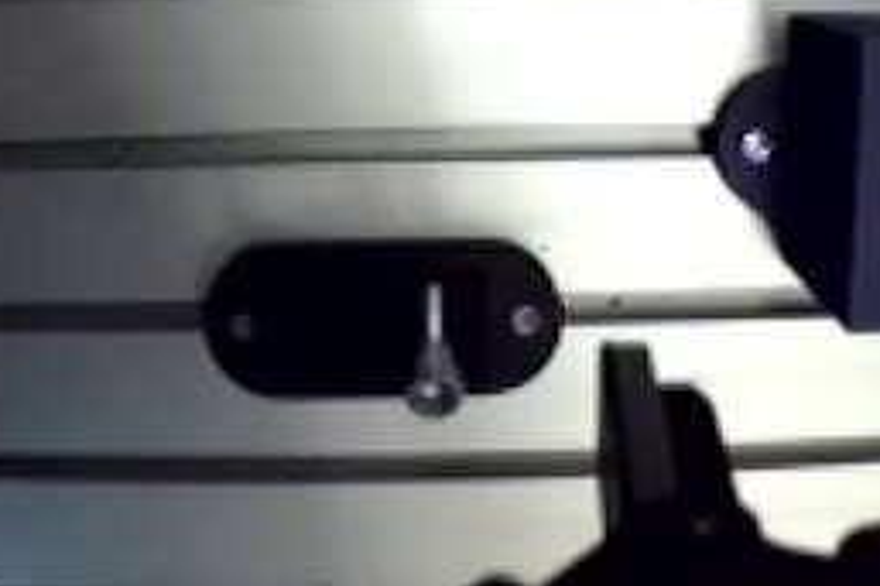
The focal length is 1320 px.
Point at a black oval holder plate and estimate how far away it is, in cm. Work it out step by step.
Position in the image: (313, 299)
Endpoints: (207, 320), (559, 320)
Span in the image = 559 - 207 = 352 px
Actual span ≈ 10.1 cm
Depth = focal length * actual span / span in the image = 1320 * 10.1 / 352 = 37.9 cm
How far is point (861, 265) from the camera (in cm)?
31.7
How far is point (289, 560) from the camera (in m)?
0.405
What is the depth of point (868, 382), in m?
0.401
